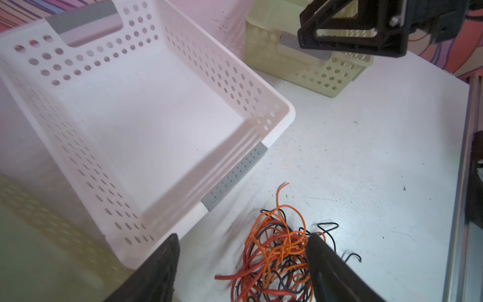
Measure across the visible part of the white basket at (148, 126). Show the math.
Physical size ≈ 20.7 cm
Opposite edges: (55, 160), (225, 48)
Size in the image = √((225 - 55)² + (160 - 48)²) = 204 px
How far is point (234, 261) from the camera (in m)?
0.200
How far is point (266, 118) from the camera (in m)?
0.239
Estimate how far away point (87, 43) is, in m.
0.242
